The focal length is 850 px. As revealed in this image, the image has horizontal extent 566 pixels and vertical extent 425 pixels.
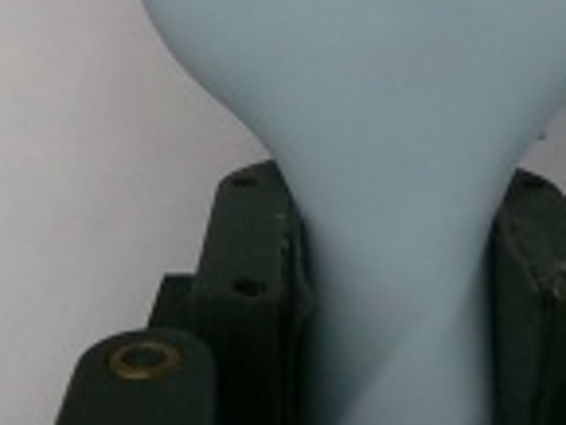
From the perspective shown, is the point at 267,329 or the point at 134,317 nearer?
the point at 267,329

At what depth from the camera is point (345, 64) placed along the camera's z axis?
0.294ft

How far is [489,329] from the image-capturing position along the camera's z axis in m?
0.09

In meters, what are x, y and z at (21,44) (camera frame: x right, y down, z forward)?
(-0.057, -0.037, 0.189)

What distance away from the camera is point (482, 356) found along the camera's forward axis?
0.306ft

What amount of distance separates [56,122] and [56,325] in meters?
0.04

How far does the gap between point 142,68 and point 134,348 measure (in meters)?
0.11

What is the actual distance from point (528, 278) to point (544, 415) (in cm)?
1.3

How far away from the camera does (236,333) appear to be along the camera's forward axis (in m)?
0.08

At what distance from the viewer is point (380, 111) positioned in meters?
0.09

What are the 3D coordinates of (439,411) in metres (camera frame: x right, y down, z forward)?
(0.017, 0.022, 0.091)

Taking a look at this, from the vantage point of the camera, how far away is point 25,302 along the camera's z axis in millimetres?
175

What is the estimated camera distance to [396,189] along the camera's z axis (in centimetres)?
9.2

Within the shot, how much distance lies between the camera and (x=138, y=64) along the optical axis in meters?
0.18

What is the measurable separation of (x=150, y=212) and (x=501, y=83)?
9.8 centimetres

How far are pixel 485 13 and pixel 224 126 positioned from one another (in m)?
0.09

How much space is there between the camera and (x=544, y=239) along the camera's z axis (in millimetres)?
90

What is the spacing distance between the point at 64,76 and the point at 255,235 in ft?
0.35

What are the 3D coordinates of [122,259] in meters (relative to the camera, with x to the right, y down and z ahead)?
(-0.032, 0.009, 0.171)
